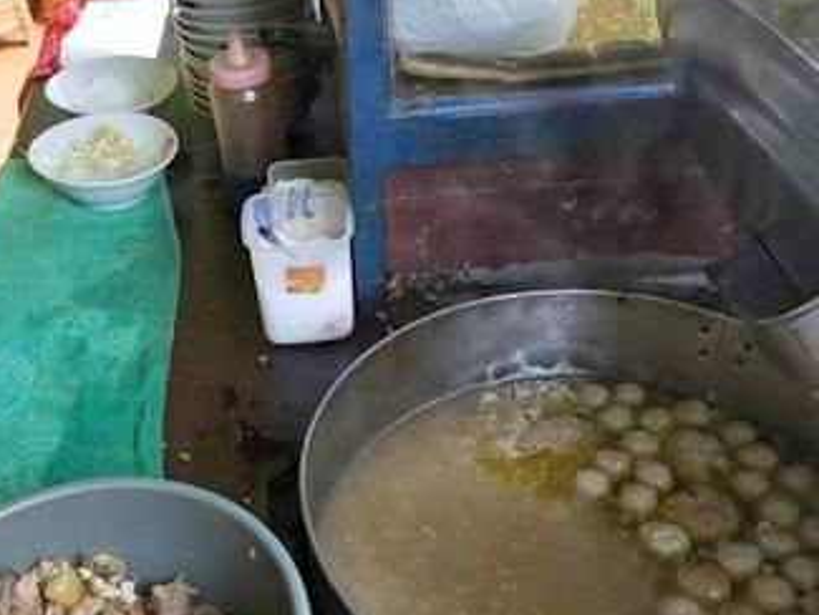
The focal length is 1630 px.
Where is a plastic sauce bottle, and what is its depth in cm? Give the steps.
Location: (245, 117)
Edges: (240, 34), (243, 202)
Span in the image = √((243 - 240)² + (202 - 34)²) = 168 px
Physical span ≈ 19.0 cm
Depth = focal length · physical span / span in the image = 1630 · 19.0 / 168 = 184.3 cm
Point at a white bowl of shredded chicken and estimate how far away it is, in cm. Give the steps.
Location: (104, 157)
Edges: (31, 165), (175, 152)
Span in the image = √((175 - 31)² + (165 - 152)²) = 145 px
Physical span ≈ 18.0 cm
Depth = focal length · physical span / span in the image = 1630 · 18.0 / 145 = 202.3 cm
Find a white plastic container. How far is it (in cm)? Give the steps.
Location: (303, 260)
Edges: (303, 162), (308, 344)
Span in the image = √((308 - 303)² + (344 - 162)²) = 182 px
Physical span ≈ 18.8 cm
Depth = focal length · physical span / span in the image = 1630 · 18.8 / 182 = 168.4 cm
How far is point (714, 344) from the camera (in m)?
1.594
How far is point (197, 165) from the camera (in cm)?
205.8
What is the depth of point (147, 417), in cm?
167.1
